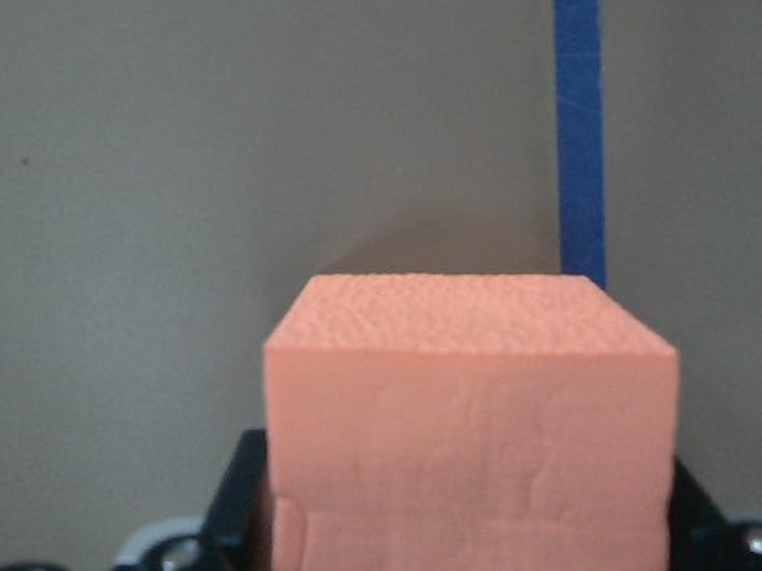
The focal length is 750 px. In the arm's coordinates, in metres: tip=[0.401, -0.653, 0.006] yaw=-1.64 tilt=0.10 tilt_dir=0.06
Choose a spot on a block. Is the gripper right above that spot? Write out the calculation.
Block: pixel (470, 421)
Going straight down, the gripper lands at: (443, 447)
Gap right in the picture: about 0.001 m
Gap up in the picture: about 0.025 m
Picture right, in the arm's axes = (cos(yaw), sin(yaw)) = (cos(-1.64), sin(-1.64)) = (-0.069, -0.998)
Picture up, in the arm's axes = (-sin(yaw), cos(yaw)) = (0.998, -0.069)
Move = gap right * picture right + gap up * picture up = 0.001 * (-0.069, -0.998) + 0.025 * (0.998, -0.069) = (0.025, -0.003) m
New position = tip + move = (0.401, -0.653) + (0.025, -0.003) = (0.426, -0.656) m
Length of the move = sqrt(0.025^2 + (-0.003)^2) = 0.025 m
Lined up (within 0.02 m)? 0.025 >= 0.02, so no
